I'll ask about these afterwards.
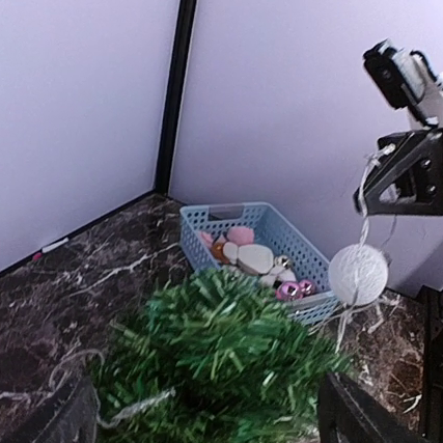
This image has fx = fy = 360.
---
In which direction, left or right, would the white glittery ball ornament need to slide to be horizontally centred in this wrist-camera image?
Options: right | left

left

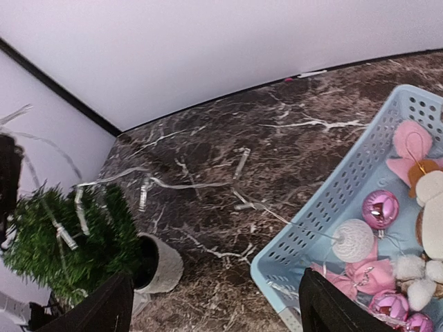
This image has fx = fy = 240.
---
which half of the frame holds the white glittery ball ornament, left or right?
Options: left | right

right

